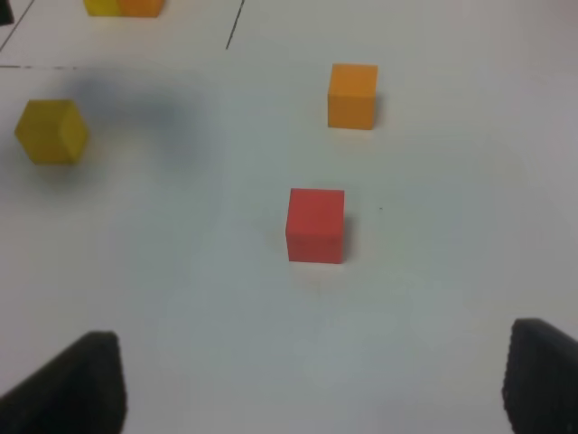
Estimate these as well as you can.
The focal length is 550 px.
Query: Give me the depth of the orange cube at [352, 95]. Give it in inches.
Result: 18.4 inches.
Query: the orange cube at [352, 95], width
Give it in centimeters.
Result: 4.0 centimeters.
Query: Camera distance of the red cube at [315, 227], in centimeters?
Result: 38.6 centimeters.
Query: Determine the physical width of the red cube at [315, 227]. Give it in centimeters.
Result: 4.1 centimeters.
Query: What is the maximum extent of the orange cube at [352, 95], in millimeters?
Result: 56 millimeters.
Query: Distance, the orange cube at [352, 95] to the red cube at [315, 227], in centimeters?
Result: 14.1 centimeters.
